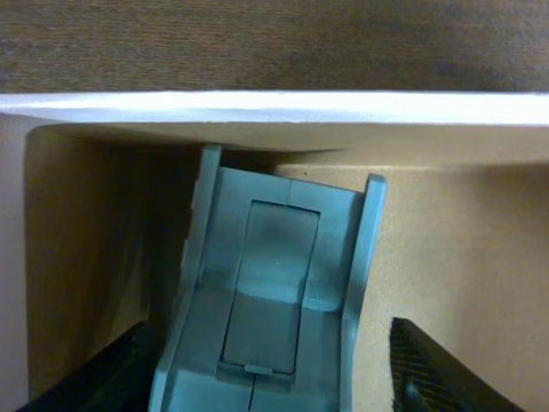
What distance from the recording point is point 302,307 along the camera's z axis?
0.082 m

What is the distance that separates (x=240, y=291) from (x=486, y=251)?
0.412 feet

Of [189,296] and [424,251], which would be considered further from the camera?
[424,251]

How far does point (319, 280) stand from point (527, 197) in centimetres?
12.7

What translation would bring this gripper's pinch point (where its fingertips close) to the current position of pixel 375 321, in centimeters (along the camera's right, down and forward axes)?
(4.7, 1.5, 6.6)

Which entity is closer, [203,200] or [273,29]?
[203,200]

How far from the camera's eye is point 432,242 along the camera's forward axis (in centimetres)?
16.0

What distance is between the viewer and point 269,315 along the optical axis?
8.1 centimetres

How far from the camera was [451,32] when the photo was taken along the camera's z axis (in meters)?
0.158

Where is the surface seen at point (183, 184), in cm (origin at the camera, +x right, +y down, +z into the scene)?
(-3.9, -0.9, 15.6)

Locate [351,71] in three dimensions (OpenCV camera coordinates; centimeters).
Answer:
(3.3, -5.7, 15.8)

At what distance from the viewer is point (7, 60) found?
15.6cm

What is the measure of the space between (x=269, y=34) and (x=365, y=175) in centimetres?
7.3

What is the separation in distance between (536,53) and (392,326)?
142 millimetres

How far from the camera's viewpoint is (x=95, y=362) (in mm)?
69

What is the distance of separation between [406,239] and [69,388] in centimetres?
13.5

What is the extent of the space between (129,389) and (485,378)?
153 millimetres

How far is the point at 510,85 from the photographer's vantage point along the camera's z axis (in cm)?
15.9

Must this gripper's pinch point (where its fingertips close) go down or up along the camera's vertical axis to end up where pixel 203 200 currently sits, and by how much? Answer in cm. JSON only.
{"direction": "up", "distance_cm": 3.6}

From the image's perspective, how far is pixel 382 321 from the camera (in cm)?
16.1

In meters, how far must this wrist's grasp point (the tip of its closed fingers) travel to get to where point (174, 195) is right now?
0.082

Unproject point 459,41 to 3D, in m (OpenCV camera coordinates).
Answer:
(0.078, -0.070, 0.159)

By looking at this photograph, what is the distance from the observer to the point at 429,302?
0.528ft

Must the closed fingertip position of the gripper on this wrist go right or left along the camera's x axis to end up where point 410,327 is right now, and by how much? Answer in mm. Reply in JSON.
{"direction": "right", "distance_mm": 34}

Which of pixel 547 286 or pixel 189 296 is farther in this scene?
pixel 547 286
